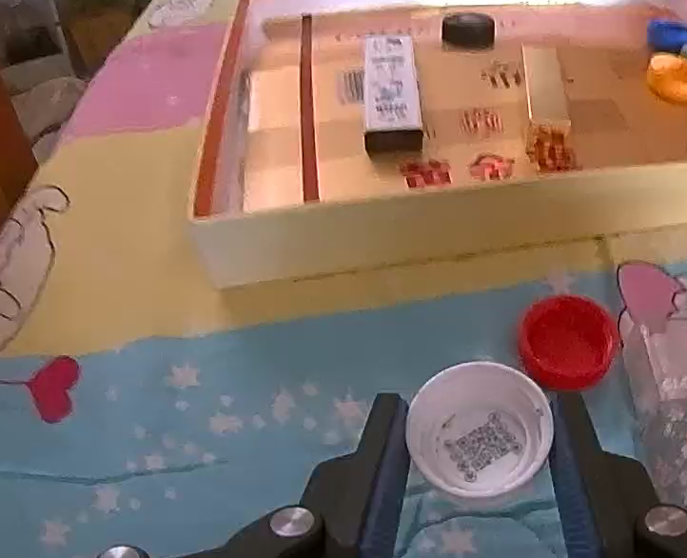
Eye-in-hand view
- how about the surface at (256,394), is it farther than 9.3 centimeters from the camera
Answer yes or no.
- yes
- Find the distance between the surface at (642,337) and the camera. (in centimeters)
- Seen from the camera, the surface at (642,337) lies at a depth of 15.5 centimeters.
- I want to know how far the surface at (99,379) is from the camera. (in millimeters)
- The z-distance from the camera to the surface at (99,379) is 184 millimeters.
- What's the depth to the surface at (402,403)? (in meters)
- Measured from the camera, the surface at (402,403) is 0.118 meters away.
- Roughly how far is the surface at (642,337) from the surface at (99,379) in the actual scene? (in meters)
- Measured point to point, the surface at (642,337) and the surface at (99,379) are 0.174 meters apart.
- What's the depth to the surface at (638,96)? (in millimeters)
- Looking through the camera, the surface at (638,96) is about 256 millimeters away.
